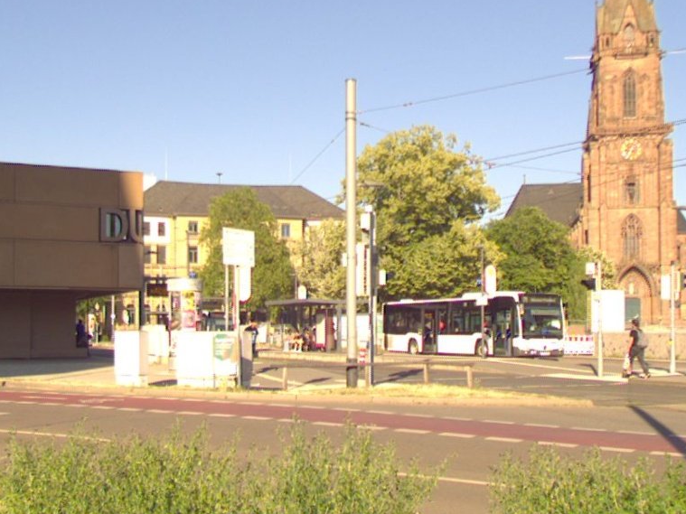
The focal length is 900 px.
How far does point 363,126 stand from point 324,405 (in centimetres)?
763

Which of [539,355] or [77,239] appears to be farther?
[539,355]

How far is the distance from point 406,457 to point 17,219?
27.3 m

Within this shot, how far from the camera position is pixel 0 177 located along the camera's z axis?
3396cm

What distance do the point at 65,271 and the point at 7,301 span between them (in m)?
4.09

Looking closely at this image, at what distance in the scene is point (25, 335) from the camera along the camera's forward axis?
37221 millimetres

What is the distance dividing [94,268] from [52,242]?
186 cm

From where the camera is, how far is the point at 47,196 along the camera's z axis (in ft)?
114

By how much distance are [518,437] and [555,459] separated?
190 centimetres

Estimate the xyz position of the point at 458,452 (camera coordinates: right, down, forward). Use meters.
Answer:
(1.37, 2.28, 10.87)

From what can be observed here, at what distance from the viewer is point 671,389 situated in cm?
2347

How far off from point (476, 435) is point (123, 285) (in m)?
25.8

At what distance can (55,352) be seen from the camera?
37792 millimetres

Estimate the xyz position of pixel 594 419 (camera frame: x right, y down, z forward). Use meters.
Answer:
(4.10, 2.59, 14.96)

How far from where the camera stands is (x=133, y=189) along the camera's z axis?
36303 millimetres

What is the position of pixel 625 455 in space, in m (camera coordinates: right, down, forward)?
(3.29, 2.26, 10.65)

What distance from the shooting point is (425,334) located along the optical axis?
148 ft

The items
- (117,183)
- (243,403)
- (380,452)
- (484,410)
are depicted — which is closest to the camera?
(380,452)

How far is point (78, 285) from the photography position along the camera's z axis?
3495 centimetres

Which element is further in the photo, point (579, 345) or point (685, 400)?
point (579, 345)

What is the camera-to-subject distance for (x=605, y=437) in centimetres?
1249

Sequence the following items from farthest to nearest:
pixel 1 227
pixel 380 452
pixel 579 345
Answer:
pixel 579 345, pixel 1 227, pixel 380 452

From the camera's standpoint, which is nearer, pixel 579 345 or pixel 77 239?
pixel 77 239
